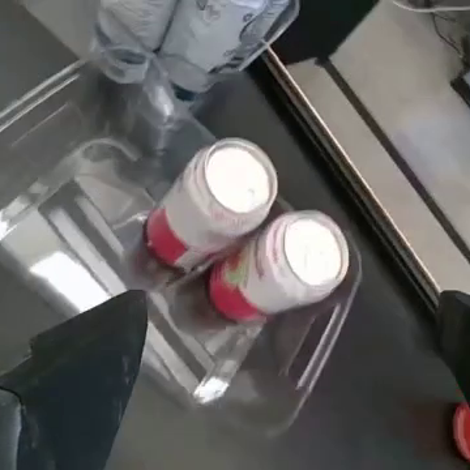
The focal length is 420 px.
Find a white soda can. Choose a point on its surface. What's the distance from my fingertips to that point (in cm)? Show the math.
Where the fingertips would meet: at (293, 309), depth ≈ 10.9 cm
White soda can: at (213, 208), depth ≈ 27.8 cm
Ahead = object depth - fingertip depth = 27.8 - 10.9 = 16.9 cm
Right of the fingertips ≈ -3.6 cm
Down from the fingertips ≈ -3.7 cm
Total distance = √(ahead² + right² + down²) = √(16.9² + (-3.6)² + (-3.7)²) = 17.7 cm
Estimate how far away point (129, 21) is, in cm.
31.1
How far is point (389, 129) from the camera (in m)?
1.989
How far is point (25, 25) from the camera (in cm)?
38.2
